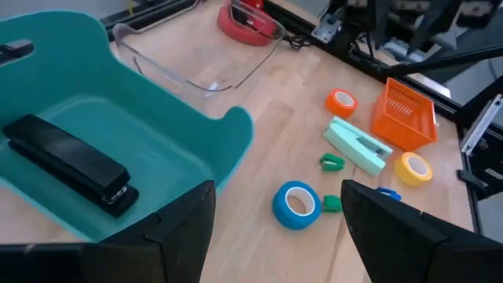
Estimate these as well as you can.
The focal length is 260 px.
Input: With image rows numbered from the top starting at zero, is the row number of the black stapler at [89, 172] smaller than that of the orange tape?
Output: no
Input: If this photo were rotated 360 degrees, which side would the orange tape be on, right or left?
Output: right
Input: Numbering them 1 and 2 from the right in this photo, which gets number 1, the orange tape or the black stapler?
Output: the orange tape
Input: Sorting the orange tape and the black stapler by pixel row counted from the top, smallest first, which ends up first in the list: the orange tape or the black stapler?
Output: the orange tape
